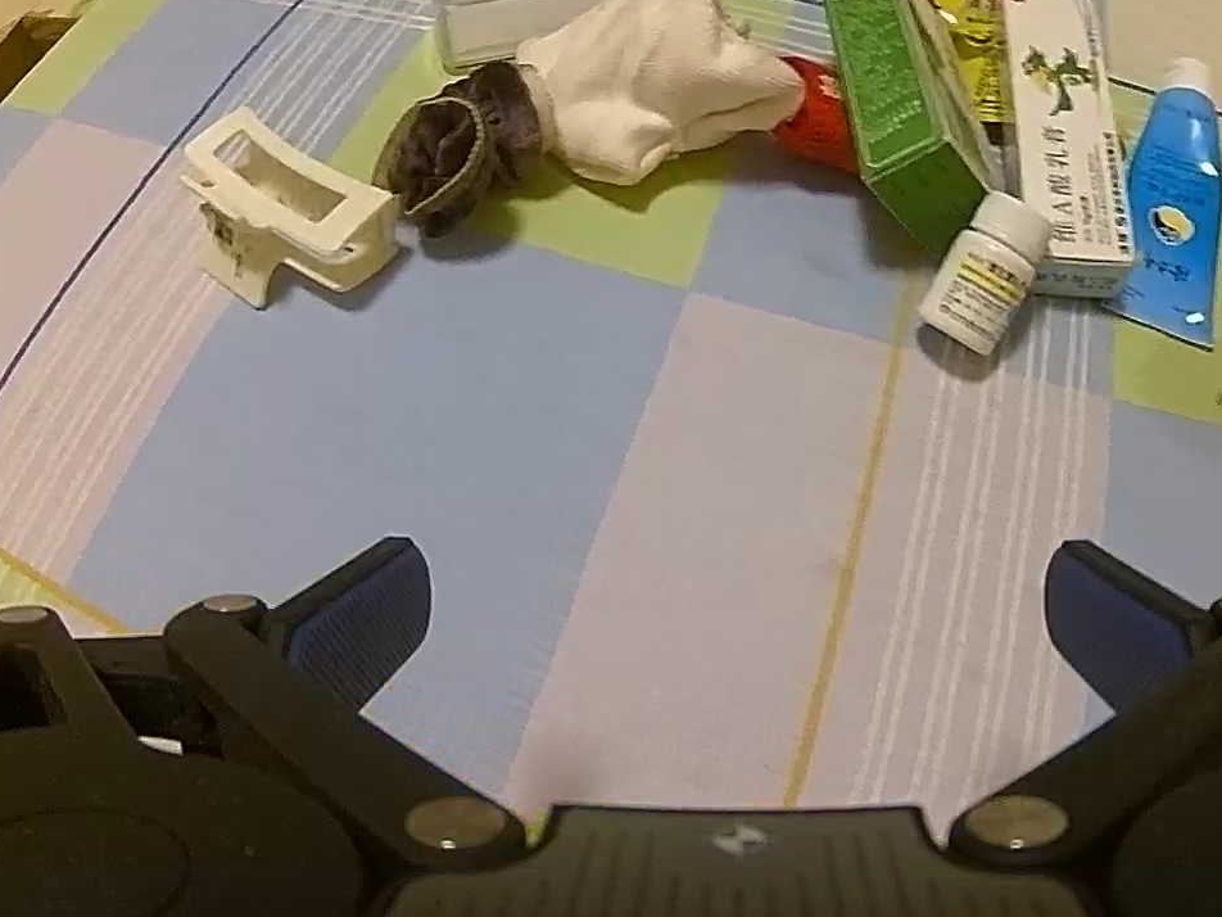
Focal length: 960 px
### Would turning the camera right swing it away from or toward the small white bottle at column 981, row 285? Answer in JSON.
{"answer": "toward"}

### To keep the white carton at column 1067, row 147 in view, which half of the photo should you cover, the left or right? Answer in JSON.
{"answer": "left"}

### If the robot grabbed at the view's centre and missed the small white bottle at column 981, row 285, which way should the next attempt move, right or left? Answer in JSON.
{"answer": "right"}

